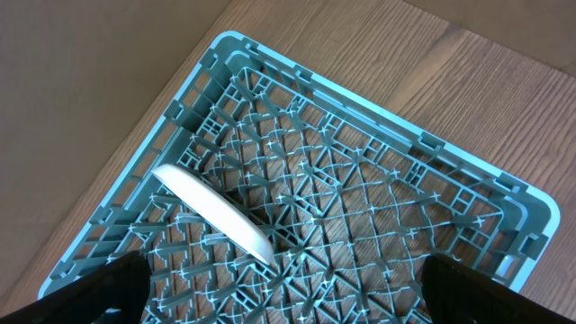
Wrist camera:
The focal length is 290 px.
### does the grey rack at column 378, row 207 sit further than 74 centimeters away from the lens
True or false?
False.

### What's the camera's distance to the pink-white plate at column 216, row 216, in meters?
0.329 meters.

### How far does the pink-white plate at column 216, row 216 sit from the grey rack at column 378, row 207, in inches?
9.4 inches.

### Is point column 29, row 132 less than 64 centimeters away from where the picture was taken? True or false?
True.

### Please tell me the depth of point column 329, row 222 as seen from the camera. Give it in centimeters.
44.7 centimeters.

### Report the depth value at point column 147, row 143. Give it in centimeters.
43.6 centimeters.

